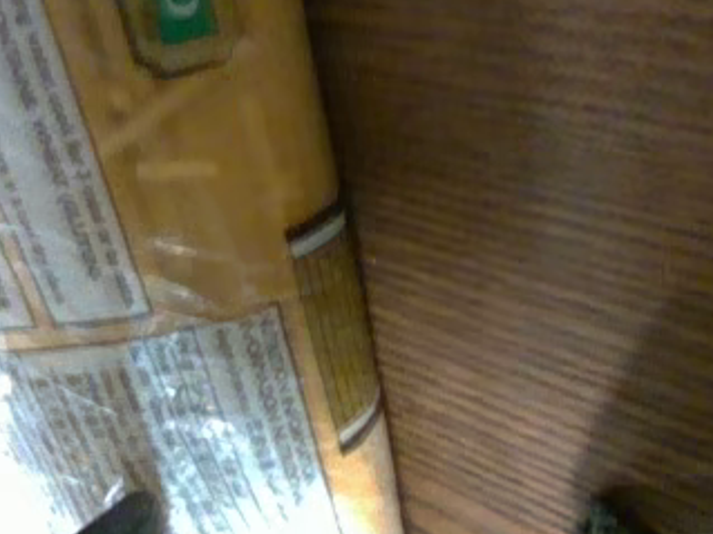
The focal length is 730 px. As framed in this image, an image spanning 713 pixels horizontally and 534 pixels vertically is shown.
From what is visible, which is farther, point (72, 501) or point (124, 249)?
point (72, 501)

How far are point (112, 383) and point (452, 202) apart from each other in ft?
0.149

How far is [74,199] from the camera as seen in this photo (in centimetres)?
7.3

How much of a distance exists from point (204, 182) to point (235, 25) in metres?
0.016

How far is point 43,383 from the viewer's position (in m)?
0.087

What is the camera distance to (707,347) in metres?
0.077

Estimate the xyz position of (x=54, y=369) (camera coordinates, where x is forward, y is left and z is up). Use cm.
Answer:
(8.6, 3.5, -1.2)

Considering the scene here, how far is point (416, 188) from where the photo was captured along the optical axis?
8.9cm

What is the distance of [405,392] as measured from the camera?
10.9 centimetres

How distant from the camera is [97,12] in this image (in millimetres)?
64

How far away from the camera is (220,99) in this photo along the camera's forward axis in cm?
7.0

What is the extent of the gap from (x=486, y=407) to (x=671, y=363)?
1.16 inches

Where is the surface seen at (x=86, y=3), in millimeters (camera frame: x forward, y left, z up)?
(64, 24, 23)

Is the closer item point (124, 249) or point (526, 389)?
point (124, 249)

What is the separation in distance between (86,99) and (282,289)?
0.028m

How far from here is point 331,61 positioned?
88 millimetres

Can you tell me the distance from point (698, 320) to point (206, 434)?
0.189 feet

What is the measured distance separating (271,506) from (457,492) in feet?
0.112

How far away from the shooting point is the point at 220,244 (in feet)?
0.251

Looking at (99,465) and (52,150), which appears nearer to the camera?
(52,150)

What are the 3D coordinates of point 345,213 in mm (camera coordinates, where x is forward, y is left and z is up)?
(92, 1, 7)
